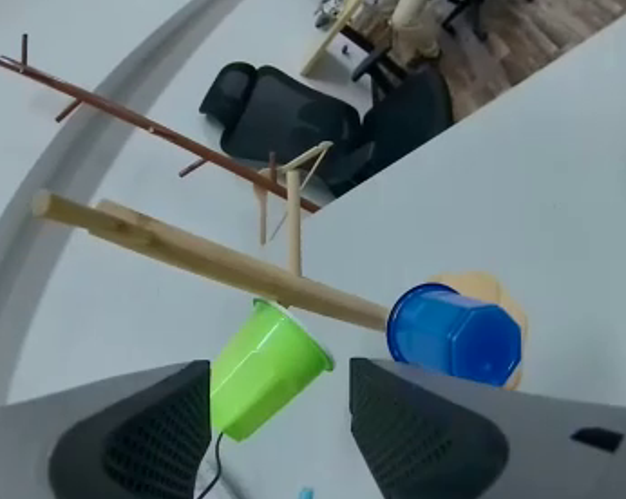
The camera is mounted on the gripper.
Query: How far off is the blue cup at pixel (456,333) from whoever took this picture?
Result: 5.5 in from the camera.
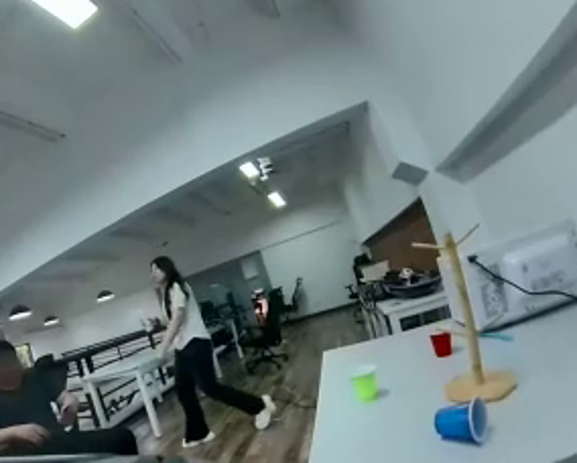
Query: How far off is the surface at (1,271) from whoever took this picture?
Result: 107.2 in from the camera.
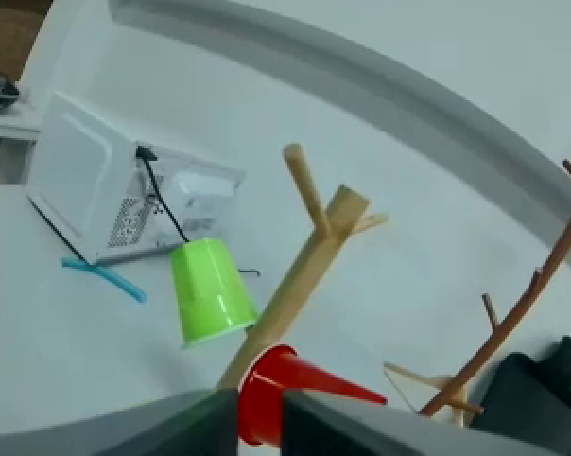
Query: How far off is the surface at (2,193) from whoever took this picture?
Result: 18.6 in from the camera.
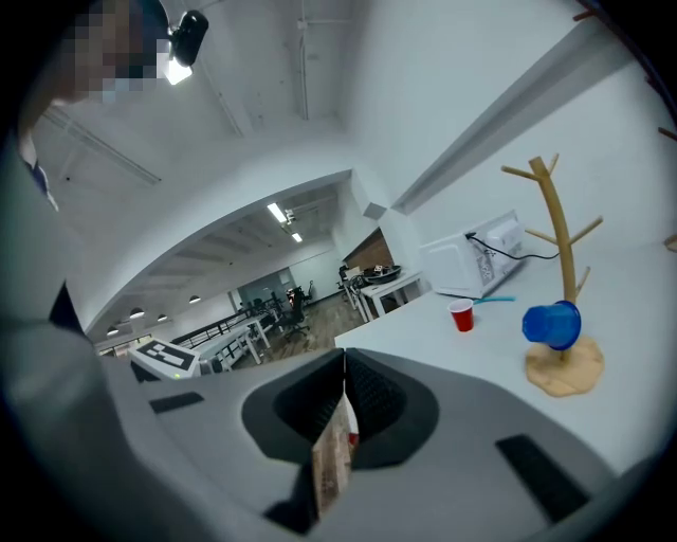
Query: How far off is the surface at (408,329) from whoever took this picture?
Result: 21.5 in from the camera.
